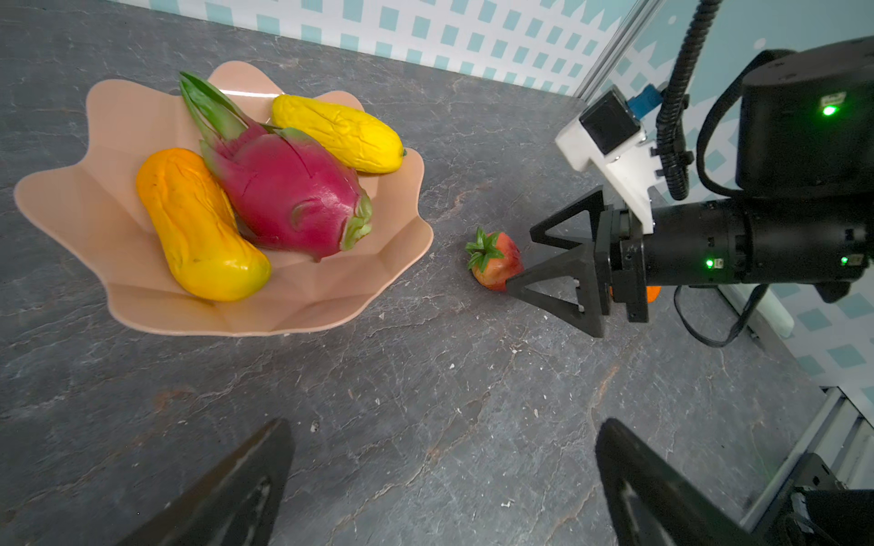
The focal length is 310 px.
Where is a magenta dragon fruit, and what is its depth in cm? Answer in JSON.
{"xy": [287, 189], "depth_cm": 21.1}
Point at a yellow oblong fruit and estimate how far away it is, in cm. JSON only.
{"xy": [340, 132], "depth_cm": 26.7}
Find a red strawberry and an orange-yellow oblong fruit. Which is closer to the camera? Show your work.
Red strawberry: at (495, 262), depth ≈ 30.1 cm
Orange-yellow oblong fruit: at (198, 226), depth ≈ 19.1 cm
Comparison: 19.1 < 30.1
Closer: orange-yellow oblong fruit
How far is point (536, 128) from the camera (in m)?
0.586
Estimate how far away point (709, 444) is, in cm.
33.8
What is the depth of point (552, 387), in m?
0.303
